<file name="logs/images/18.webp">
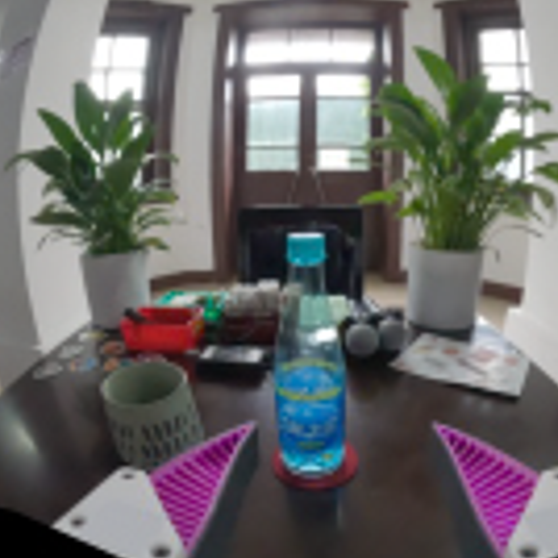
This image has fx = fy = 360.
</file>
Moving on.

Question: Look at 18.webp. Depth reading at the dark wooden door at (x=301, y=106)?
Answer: 436.1 centimetres.

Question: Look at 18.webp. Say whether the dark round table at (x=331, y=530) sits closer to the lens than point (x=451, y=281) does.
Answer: Yep.

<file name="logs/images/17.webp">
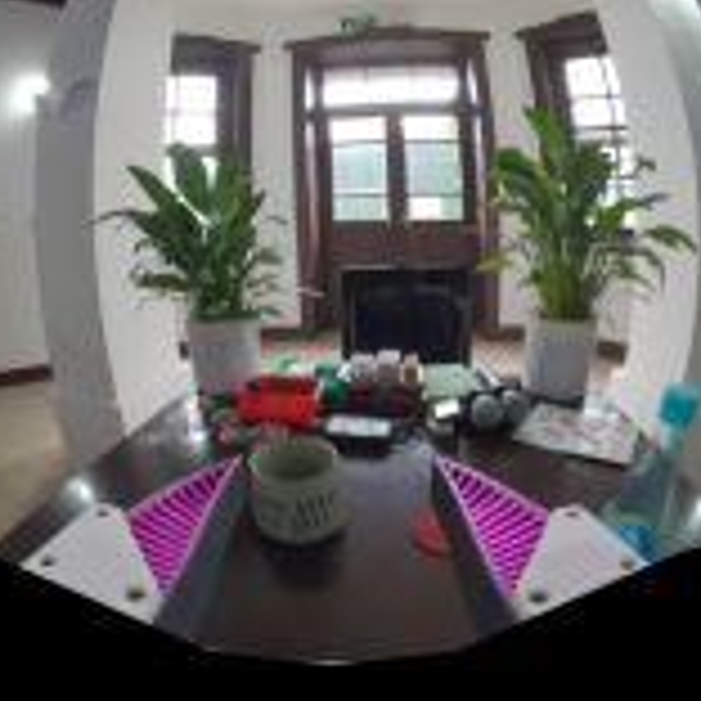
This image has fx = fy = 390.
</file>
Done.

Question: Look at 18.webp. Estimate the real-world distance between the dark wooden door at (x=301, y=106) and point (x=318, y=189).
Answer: 114.1 centimetres.

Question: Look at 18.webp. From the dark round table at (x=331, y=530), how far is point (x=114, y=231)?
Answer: 74.2 centimetres.

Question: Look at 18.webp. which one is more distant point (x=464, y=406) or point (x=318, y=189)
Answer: Point (x=318, y=189).

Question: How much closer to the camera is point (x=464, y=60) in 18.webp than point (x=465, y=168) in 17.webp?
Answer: 93.8 centimetres.

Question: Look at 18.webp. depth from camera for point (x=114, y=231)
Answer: 77.6 centimetres.

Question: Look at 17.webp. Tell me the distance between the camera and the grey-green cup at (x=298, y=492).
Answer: 34.7 centimetres.

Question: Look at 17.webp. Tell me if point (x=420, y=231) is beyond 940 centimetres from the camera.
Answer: Nope.

